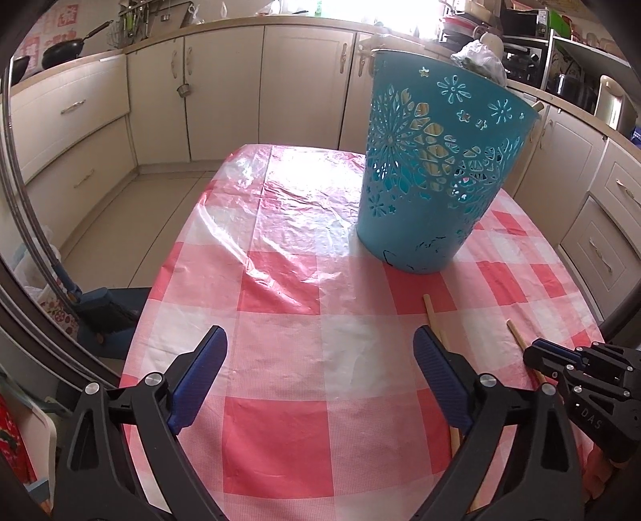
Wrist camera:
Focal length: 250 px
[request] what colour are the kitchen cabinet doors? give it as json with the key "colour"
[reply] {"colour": "off-white"}
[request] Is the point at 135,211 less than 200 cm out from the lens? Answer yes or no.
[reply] Yes.
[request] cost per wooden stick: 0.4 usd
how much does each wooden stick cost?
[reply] 0.4 usd
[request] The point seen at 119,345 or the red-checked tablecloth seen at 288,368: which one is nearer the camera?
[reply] red-checked tablecloth
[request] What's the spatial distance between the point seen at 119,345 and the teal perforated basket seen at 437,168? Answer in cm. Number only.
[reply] 69.9
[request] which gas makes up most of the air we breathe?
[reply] nitrogen
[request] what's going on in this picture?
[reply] a black two-jawed gripper is held over a table with a checked tablecloth in a kitchen, with a patterned bin-like basket and some wooden sticks on it.
